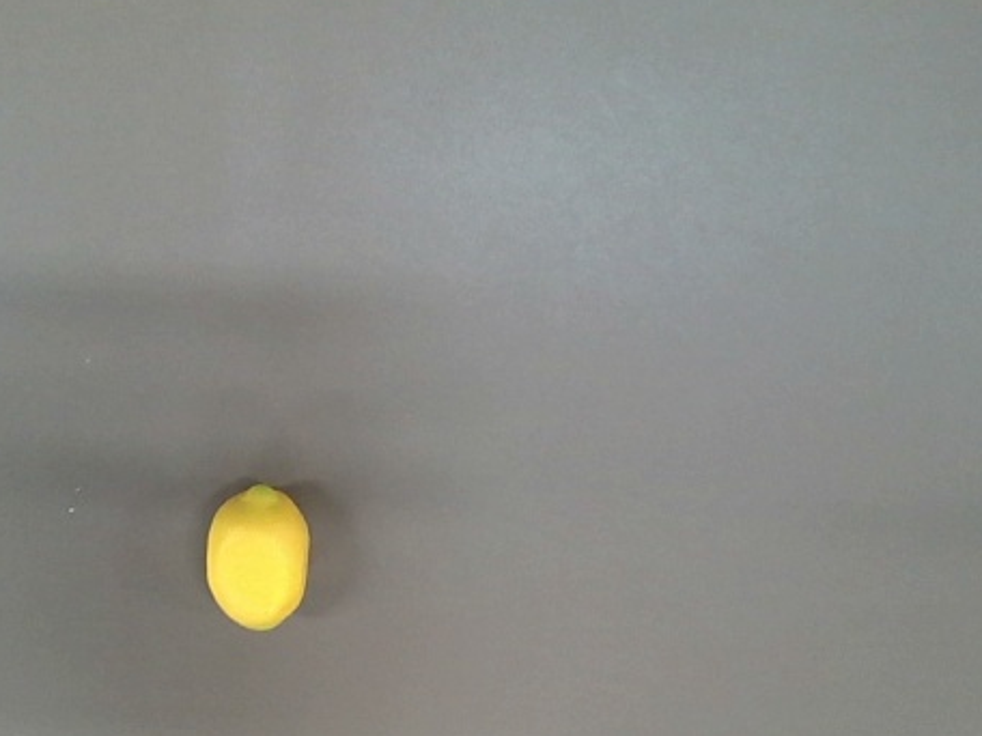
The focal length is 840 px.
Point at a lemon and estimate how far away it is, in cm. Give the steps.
Position in the image: (257, 541)
Opposite edges: (258, 485), (258, 629)
Apparent size = 629 - 485 = 144 px
True size ≈ 8.7 cm
Distance from the camera = focal length × true size / apparent size = 840 × 8.7 / 144 = 50.7 cm
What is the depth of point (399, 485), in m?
0.528
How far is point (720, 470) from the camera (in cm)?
52.2
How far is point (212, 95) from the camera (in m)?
0.461
